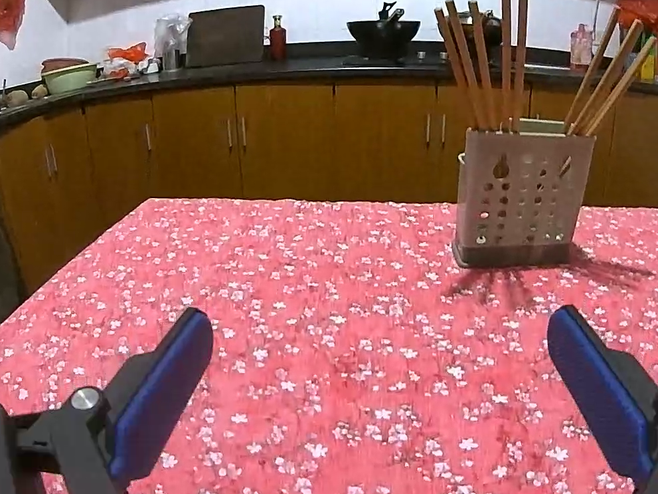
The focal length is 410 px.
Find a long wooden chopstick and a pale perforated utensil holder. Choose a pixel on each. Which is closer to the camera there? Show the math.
Long wooden chopstick: pixel (517, 112), depth ≈ 34.6 cm
Pale perforated utensil holder: pixel (517, 199), depth ≈ 38.8 cm
Compare the depths: 34.6 < 38.8
Answer: long wooden chopstick
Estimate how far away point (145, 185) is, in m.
1.569
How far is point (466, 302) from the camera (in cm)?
35.7
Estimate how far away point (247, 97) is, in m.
1.462
